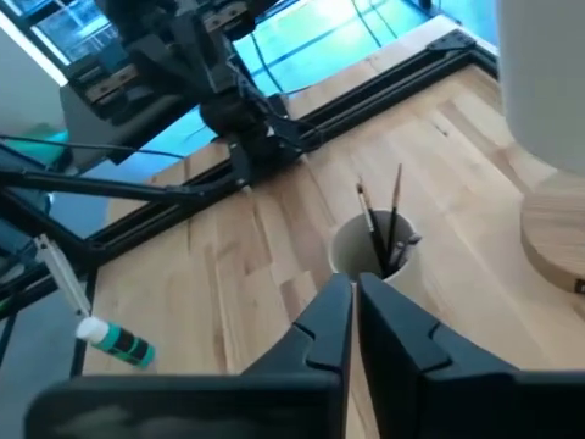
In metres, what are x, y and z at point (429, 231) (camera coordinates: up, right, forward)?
(-0.014, 0.164, 0.459)

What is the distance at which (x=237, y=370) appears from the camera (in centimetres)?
46.3

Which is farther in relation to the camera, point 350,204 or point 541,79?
point 350,204

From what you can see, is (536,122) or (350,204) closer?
(536,122)

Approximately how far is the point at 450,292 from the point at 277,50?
287.0 cm

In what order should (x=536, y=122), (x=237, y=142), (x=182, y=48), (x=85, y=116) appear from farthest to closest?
(x=85, y=116) > (x=237, y=142) > (x=182, y=48) > (x=536, y=122)

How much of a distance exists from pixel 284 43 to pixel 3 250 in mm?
2345

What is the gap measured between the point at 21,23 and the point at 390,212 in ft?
11.87

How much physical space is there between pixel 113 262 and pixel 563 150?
681mm

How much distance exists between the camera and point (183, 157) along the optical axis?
818 millimetres

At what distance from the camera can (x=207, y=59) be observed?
38.3 cm

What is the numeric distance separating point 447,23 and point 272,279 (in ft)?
1.83

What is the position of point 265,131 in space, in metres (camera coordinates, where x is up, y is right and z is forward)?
(0.139, -0.042, 0.625)

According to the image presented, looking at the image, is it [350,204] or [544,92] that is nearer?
[544,92]

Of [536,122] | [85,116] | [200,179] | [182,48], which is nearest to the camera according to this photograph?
[536,122]

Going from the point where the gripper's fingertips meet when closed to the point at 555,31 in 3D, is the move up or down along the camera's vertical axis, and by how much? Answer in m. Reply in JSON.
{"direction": "up", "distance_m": 0.110}

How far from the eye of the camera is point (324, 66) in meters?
2.50

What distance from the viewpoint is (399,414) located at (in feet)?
0.22

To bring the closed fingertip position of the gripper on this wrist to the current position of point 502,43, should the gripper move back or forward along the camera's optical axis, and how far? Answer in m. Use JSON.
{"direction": "forward", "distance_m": 0.124}

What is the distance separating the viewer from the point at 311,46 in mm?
2746

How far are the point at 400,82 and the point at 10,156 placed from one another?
3.16 meters

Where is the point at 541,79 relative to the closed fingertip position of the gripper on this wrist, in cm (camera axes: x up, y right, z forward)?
(9.7, 12.2, 10.2)

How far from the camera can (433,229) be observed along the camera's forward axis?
457 millimetres

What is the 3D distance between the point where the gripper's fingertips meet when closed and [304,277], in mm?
397

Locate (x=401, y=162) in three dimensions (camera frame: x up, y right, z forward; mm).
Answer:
(80, 155, 547)

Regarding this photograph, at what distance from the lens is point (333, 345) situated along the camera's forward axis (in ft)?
0.21

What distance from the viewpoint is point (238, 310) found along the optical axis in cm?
51.6
